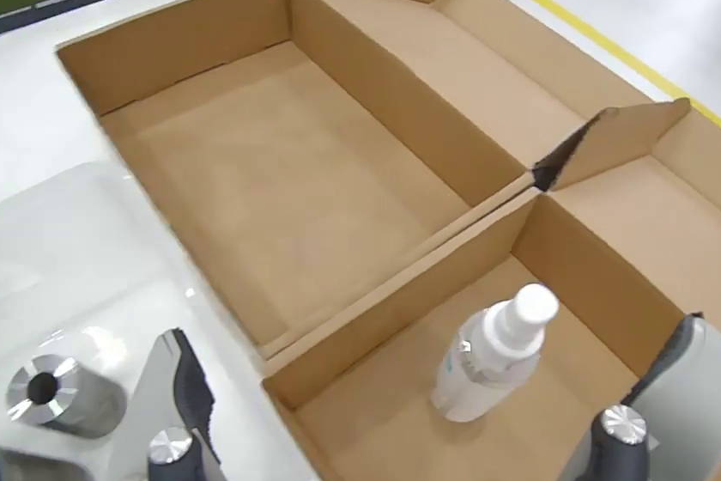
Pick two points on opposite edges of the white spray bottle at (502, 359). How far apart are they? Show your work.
Real span ~ 3.9 cm
Endpoints: (465, 322), (524, 381)
Apparent span = sqrt((524 - 465)**2 + (381 - 322)**2) = 83 px
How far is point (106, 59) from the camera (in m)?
0.325
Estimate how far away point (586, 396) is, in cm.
27.8
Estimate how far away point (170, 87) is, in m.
0.376
